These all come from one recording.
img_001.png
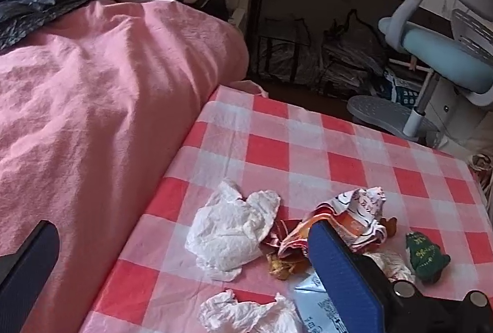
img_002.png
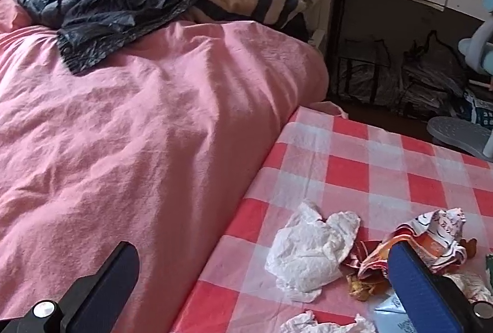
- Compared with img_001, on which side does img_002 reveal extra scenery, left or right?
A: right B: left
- B: left
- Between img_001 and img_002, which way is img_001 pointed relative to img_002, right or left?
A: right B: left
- A: right
